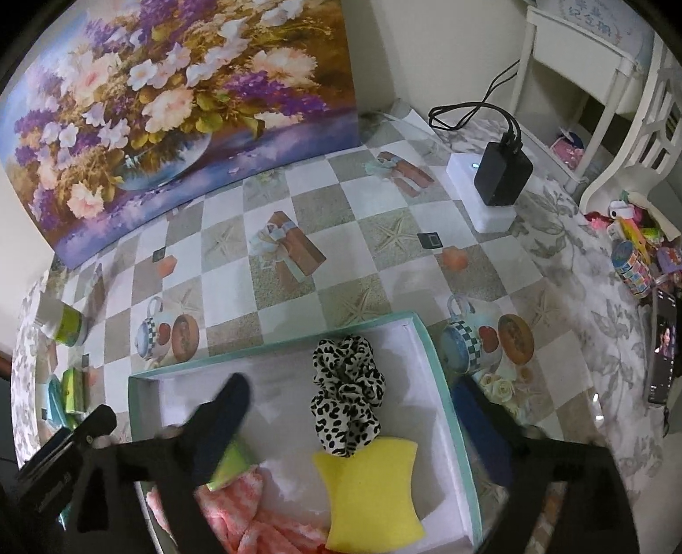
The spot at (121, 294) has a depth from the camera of 11in.
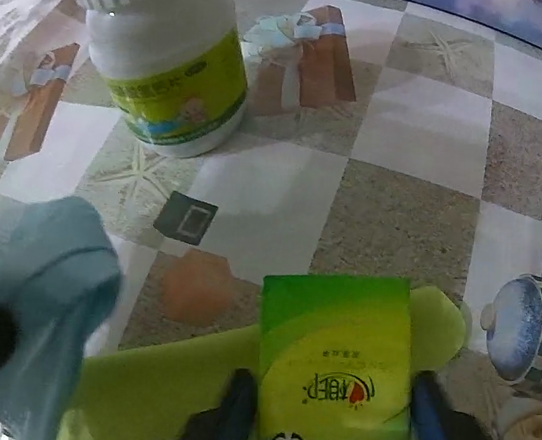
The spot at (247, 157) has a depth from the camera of 7in.
